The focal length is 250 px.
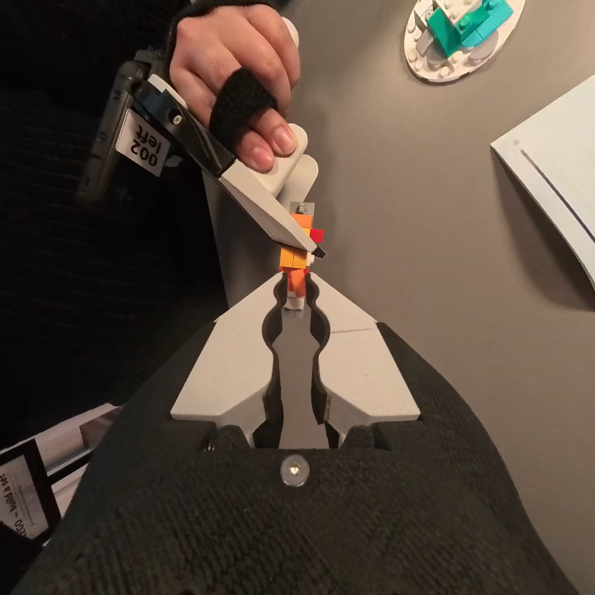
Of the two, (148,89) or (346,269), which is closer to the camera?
(148,89)

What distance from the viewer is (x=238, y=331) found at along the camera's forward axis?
0.09m

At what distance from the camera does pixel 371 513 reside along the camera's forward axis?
45 millimetres

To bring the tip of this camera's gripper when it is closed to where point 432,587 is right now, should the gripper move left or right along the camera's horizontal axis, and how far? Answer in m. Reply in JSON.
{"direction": "right", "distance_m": 0.020}

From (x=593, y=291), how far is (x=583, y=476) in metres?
0.12

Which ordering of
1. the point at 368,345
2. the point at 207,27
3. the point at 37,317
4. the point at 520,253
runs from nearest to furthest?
the point at 368,345 → the point at 207,27 → the point at 520,253 → the point at 37,317

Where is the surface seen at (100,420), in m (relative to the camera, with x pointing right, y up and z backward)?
(-1.617, -1.014, -2.050)

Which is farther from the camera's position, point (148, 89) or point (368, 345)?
point (148, 89)

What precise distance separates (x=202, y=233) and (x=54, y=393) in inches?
8.29

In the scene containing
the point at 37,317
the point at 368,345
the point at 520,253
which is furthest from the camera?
the point at 37,317

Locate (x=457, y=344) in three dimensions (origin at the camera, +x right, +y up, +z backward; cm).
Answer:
(12.1, -3.5, -18.8)

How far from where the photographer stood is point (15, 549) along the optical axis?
0.529ft

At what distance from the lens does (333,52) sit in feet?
0.65

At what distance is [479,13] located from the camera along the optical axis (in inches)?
5.74

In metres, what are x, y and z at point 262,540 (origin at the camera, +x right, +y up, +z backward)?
(-0.006, -0.040, -0.041)

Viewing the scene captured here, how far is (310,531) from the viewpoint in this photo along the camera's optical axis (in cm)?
4.3

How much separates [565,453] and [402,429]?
19.9 centimetres

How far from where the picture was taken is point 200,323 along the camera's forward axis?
0.29m

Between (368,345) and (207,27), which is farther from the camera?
(207,27)

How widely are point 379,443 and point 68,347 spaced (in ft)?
0.93

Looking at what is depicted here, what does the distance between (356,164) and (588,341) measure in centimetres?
19.4

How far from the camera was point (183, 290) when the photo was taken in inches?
10.92

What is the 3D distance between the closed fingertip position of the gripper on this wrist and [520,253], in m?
0.15

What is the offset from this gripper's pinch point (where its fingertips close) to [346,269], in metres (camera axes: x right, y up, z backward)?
(0.044, 0.011, -0.068)

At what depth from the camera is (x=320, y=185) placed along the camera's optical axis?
0.22 m

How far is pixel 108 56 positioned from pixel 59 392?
13.37 inches

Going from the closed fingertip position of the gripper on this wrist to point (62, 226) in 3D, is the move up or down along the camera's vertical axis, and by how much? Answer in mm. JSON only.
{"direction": "up", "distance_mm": 49}
